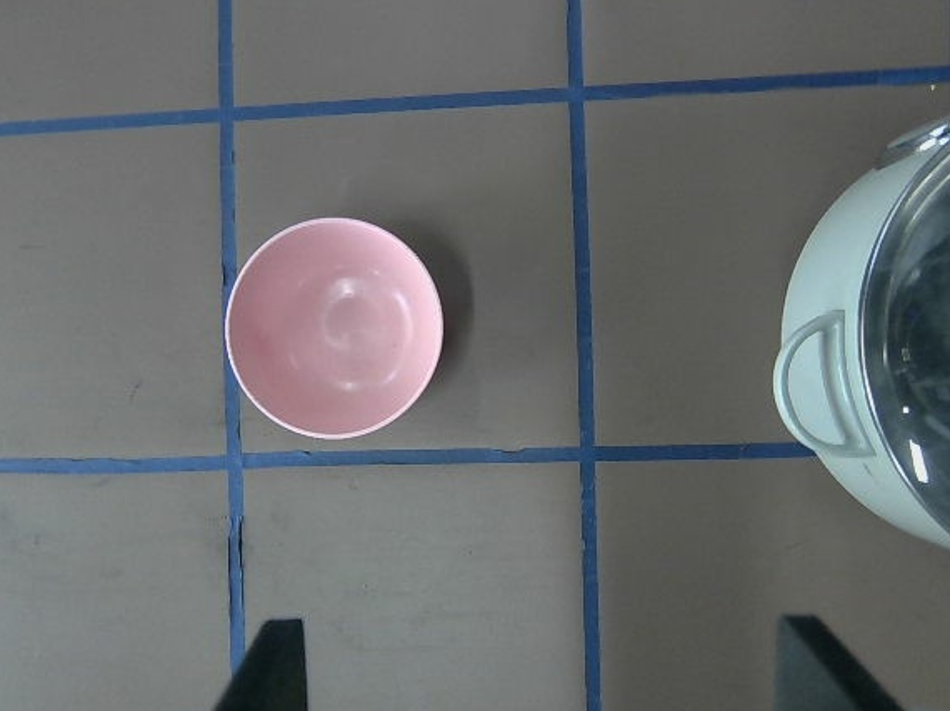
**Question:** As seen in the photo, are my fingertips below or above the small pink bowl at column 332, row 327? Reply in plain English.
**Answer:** In the photo, the fingertips are below the small pink bowl at column 332, row 327.

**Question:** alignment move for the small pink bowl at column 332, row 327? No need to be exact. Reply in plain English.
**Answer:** The end effector points straight at the small pink bowl after shifting 11 centimeters left and 4 centimeters up.

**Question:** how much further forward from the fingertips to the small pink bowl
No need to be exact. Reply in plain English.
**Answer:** In the gripper's forward direction, the gap from the tips to the small pink bowl measures 36 centimeters.

